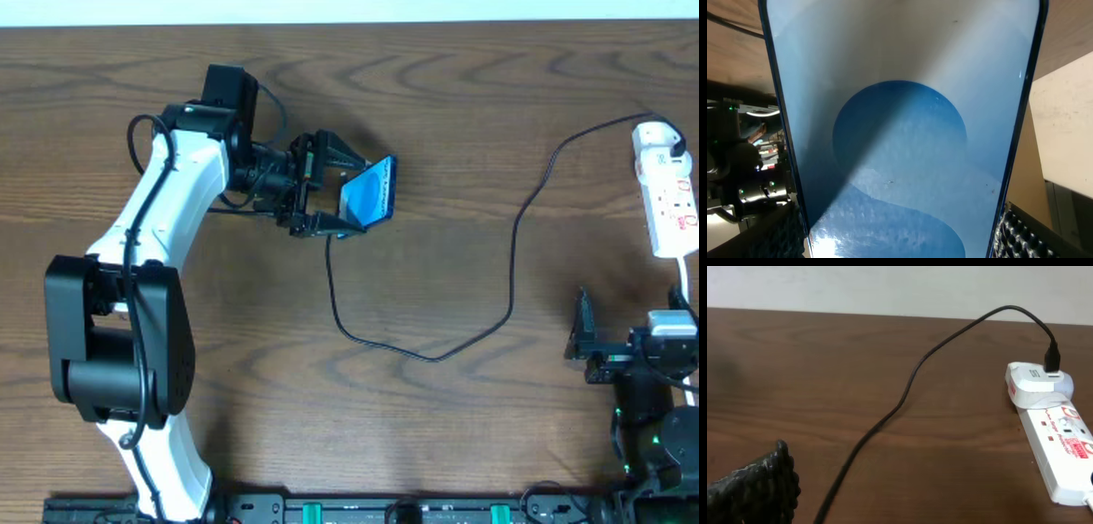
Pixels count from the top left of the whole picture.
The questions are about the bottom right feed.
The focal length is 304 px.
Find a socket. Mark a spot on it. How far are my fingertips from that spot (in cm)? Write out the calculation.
Where the fingertips would meet: at (938, 475), depth ~ 9.5 cm
Socket: at (1065, 448), depth ~ 29.4 cm
Forward = object depth - fingertip depth = 29.4 - 9.5 = 19.9 cm
Right of the fingertips ~ 12.3 cm
Down from the fingertips ~ 4.8 cm
Straight-line distance = sqrt(forward**2 + right**2 + down**2) = sqrt(19.9**2 + 12.3**2 + 4.8**2) = 23.9 cm
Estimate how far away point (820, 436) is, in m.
0.328
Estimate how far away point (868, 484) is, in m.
0.280
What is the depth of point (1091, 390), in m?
0.424
